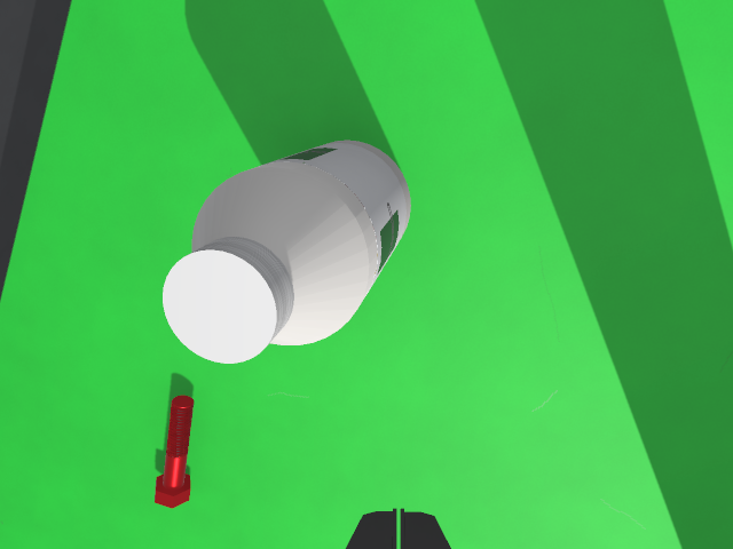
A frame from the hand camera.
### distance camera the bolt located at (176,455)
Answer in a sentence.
Along the camera's viewing axis, the bolt located at (176,455) is 31.7 cm out.

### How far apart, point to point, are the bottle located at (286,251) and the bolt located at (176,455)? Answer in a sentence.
The bottle located at (286,251) and the bolt located at (176,455) sit about 21.4 cm from each other.

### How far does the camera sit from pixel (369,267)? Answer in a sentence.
The range from the camera to pixel (369,267) is 17.3 cm.

